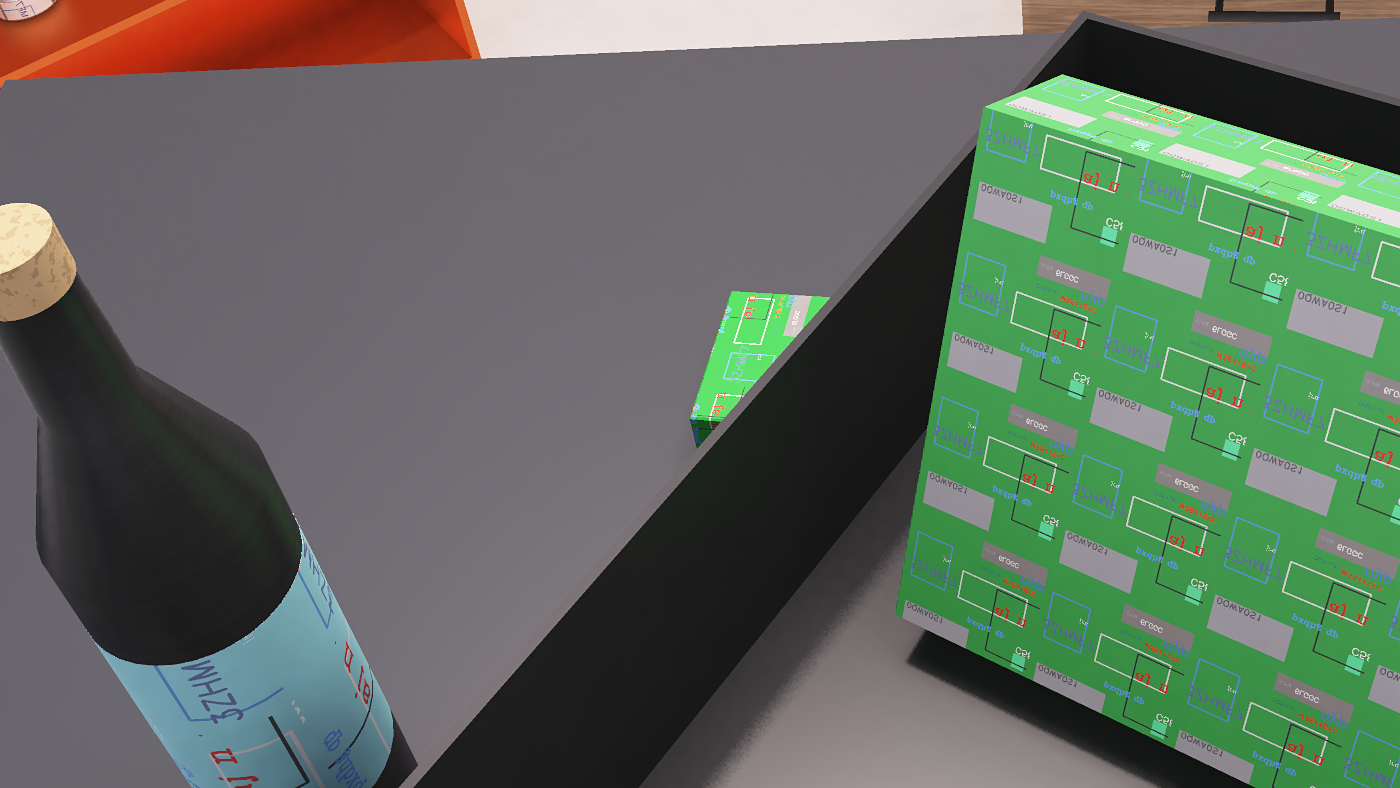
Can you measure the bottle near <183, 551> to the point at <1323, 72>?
Roughly 620 millimeters in a straight line.
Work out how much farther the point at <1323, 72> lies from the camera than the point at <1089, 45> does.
Looks like 127 millimeters.
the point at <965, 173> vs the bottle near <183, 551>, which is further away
The point at <965, 173> is farther.
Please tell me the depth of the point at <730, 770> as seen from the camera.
Close to 726 millimeters.
